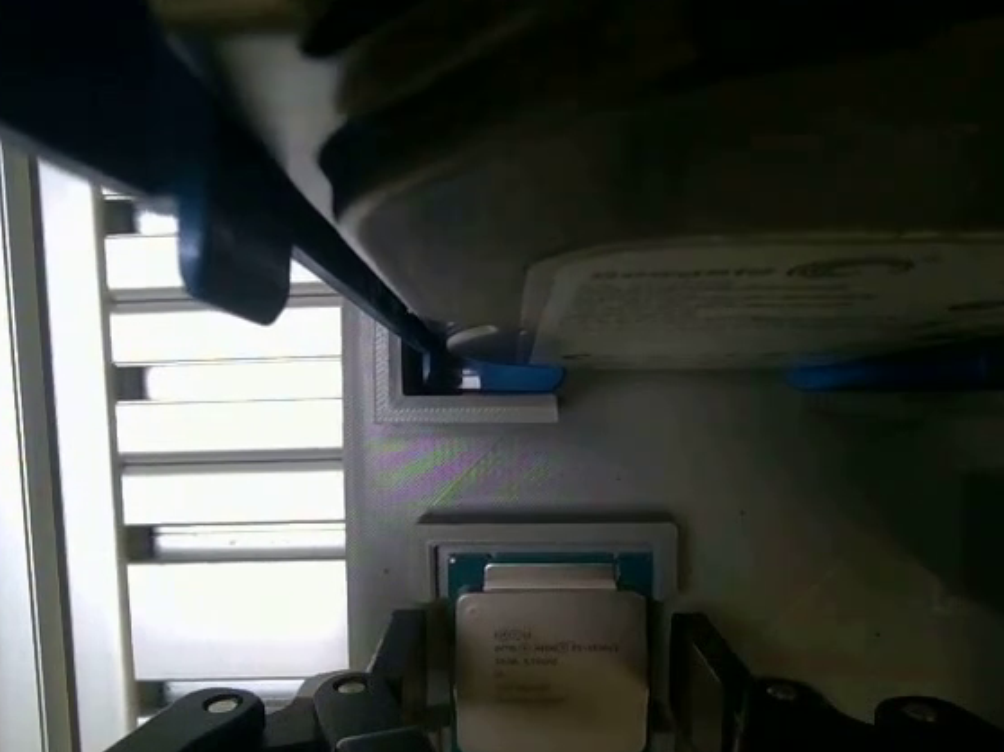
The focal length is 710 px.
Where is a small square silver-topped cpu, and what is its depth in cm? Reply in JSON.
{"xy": [549, 661], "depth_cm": 15.3}
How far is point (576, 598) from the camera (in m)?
0.153
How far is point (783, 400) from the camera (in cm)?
16.2
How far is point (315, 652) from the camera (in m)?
0.176
